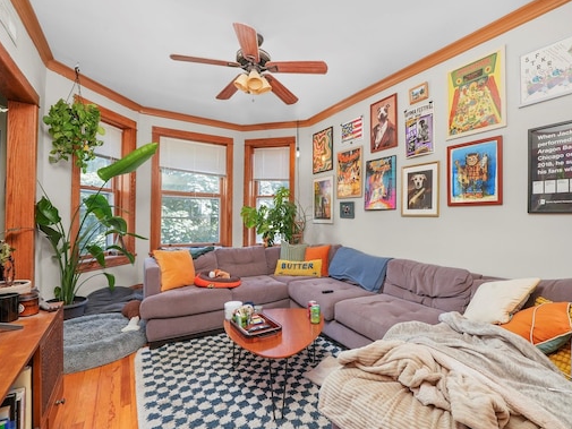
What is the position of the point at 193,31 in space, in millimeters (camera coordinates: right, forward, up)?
(-754, 2554, 1518)

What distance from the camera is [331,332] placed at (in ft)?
8.66

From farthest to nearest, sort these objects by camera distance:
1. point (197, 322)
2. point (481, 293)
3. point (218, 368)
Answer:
1. point (197, 322)
2. point (218, 368)
3. point (481, 293)

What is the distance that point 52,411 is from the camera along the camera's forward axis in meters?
1.65

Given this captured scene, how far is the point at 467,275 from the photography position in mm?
2315

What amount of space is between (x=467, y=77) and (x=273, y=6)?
1.73 metres

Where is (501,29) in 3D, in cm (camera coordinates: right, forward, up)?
(172, 223, 146)

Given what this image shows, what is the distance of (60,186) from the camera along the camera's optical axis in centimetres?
338

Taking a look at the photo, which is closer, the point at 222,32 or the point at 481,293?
the point at 481,293

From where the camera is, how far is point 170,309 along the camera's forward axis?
278 cm

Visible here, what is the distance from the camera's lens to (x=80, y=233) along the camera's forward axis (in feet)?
12.2

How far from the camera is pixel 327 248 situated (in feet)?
12.7

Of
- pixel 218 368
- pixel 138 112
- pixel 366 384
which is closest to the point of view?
pixel 366 384

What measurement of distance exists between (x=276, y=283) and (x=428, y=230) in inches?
68.2

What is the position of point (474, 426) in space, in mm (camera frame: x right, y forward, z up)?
(648, 951, -728)

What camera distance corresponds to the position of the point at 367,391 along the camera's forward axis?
49.3 inches

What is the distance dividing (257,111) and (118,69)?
1.73 metres

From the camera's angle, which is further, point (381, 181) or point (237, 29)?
point (381, 181)

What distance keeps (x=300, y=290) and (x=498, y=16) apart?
295cm

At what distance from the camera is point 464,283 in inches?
90.2

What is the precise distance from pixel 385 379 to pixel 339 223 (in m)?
2.86

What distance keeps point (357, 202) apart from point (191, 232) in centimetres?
265
